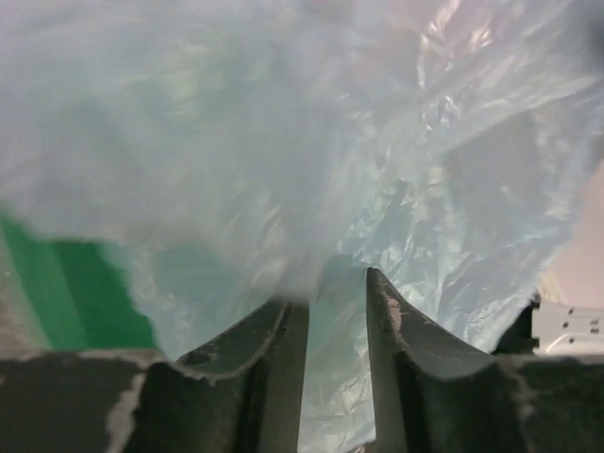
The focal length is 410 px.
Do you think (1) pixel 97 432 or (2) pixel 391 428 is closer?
(1) pixel 97 432

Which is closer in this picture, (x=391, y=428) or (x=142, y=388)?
(x=142, y=388)

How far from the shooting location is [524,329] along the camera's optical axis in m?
0.477

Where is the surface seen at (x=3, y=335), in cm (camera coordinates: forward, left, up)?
(37.1, 25.3, -9.3)

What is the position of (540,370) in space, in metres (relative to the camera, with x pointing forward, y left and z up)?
(0.031, -0.019, -0.012)

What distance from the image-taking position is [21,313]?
0.379m

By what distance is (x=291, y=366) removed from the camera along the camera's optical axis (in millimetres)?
94

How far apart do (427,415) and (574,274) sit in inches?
33.44

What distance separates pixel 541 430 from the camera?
0.028 metres

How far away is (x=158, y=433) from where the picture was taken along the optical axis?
36 mm

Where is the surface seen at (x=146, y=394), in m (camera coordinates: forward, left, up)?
(0.034, 0.012, -0.014)

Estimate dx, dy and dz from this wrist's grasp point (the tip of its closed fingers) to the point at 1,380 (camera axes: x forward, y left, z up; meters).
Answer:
(-0.114, 0.037, 0.007)

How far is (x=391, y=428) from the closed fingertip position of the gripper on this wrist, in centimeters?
7.7

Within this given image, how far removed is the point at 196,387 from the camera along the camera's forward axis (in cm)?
4.2

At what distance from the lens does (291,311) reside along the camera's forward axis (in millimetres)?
103

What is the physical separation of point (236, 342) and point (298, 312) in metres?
0.028

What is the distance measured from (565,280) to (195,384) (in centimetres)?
88.5

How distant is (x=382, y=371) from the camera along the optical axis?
0.087 meters

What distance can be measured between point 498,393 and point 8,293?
443 mm

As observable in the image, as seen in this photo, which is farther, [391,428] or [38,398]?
[391,428]

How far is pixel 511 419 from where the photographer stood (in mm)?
30
